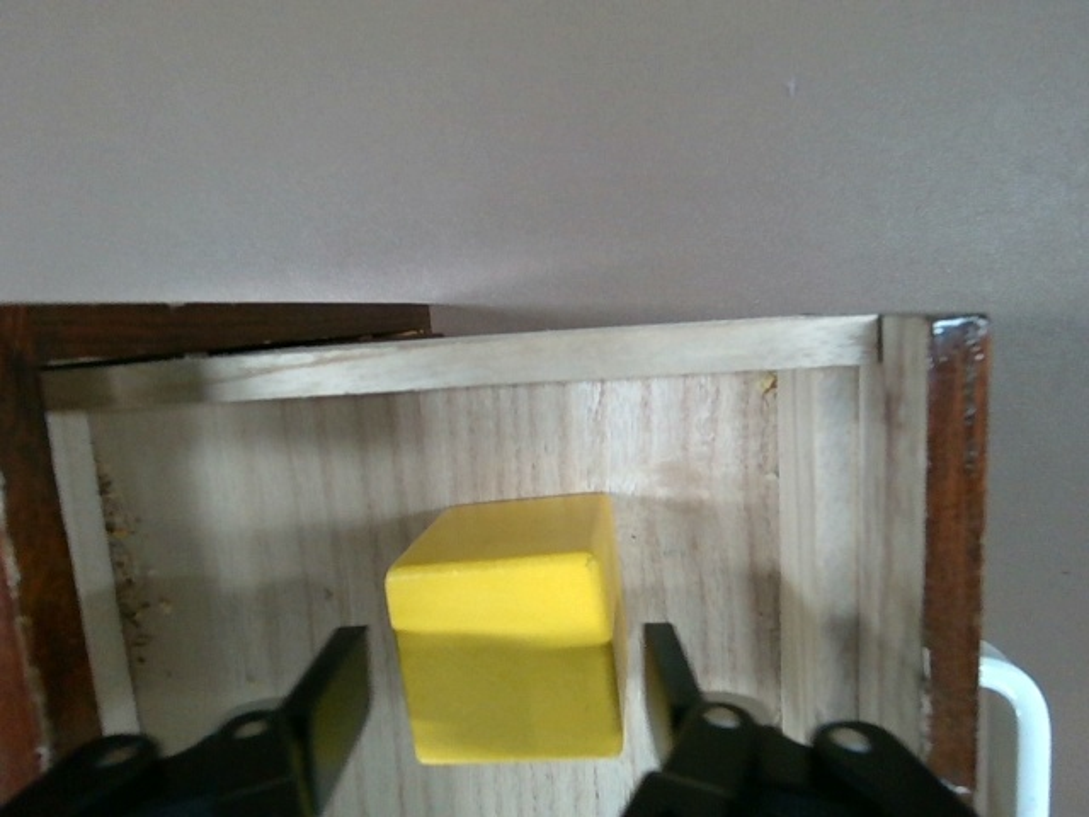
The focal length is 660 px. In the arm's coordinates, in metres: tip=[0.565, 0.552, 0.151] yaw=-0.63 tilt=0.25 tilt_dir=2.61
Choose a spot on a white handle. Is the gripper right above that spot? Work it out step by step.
White handle: pixel (1020, 724)
Going straight down, the gripper lands at: (505, 650)
Offset right in the picture ≈ 0.120 m
Offset up in the picture ≈ -0.012 m
Picture right, in the arm's axes = (cos(yaw), sin(yaw)) = (cos(-0.63), sin(-0.63)) = (0.808, -0.589)
Picture up, in the arm's axes = (-sin(yaw), cos(yaw)) = (0.589, 0.808)
Move = offset right × picture right + offset up × picture up = 0.120 × (0.808, -0.589) + (-0.012) × (0.589, 0.808) = (0.090, -0.080) m
Goal = tip + move = (0.565, 0.552) + (0.090, -0.080) = (0.655, 0.472) m
Length of the move = √(0.090² + (-0.080)²) = 0.120 m
Lined up (within 0.02 m)? 0.120 ≥ 0.02, so no
